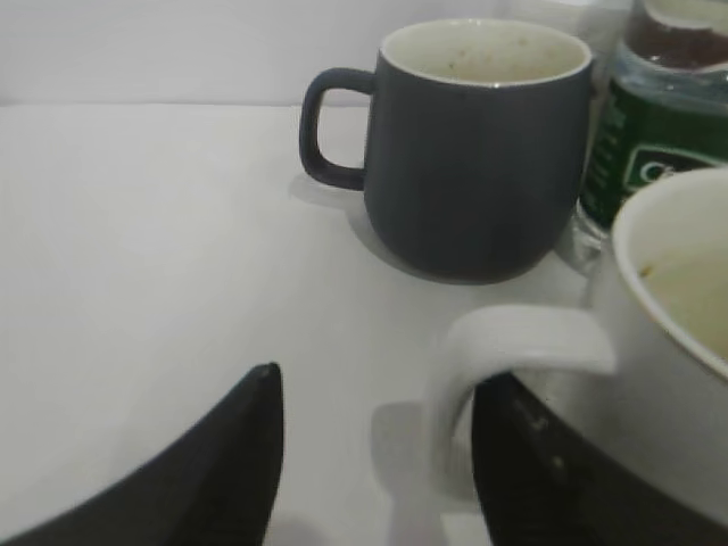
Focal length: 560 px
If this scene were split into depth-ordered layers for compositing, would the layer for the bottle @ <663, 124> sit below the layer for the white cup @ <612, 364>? yes
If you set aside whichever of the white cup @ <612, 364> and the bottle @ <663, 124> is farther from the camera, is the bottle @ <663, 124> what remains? no
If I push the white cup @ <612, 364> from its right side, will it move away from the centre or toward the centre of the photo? toward the centre
